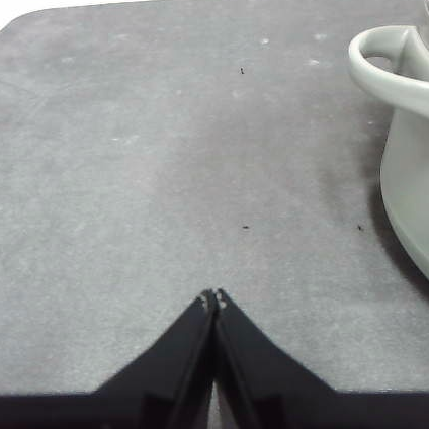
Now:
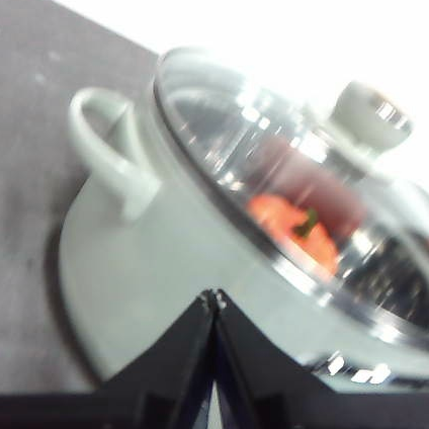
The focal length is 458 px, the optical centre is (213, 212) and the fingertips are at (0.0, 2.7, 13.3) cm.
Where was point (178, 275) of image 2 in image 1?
out of view
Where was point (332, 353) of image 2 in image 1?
out of view
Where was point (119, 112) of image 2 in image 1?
[403, 38]
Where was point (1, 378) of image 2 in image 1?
[370, 336]
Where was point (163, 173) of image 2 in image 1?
out of view
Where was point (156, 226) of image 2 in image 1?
out of view
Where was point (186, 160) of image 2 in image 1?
out of view
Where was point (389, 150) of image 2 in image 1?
out of view
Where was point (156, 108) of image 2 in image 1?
out of view
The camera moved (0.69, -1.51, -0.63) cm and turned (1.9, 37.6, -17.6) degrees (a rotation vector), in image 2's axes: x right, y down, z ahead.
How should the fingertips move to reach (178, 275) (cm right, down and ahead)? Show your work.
In image 1: out of view, so can't triangulate
Depth ≈ 20.6 cm
Right of the camera = (x - centre x) × depth / focal length = (178 - 213) × 20.6 / 458 = -1.6 cm
Down from the camera = (y - centre y) × depth / focal length = (275 - 212) × 20.6 / 458 = 2.8 cm
Offset = (right, down, depth) - fingertips = (-1.6, 2.8, 20.6) - (0.0, 2.7, 13.3) = (-1.6, 0.1, 7.3) cm
Between the fingers? no
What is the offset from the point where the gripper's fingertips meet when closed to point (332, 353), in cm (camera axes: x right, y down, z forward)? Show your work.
In image 1: out of view, so can't triangulate
Depth ≈ 19.8 cm
Right of the camera = (x - centre x) × depth / focal length = (332 - 213) × 19.8 / 458 = 5.1 cm
Down from the camera = (y - centre y) × depth / focal length = (353 - 212) × 19.8 / 458 = 6.1 cm
Offset = (right, down, depth) - fingertips = (5.1, 6.1, 19.8) - (0.0, 2.7, 13.3) = (5.1, 3.4, 6.5) cm
Between the fingers? no
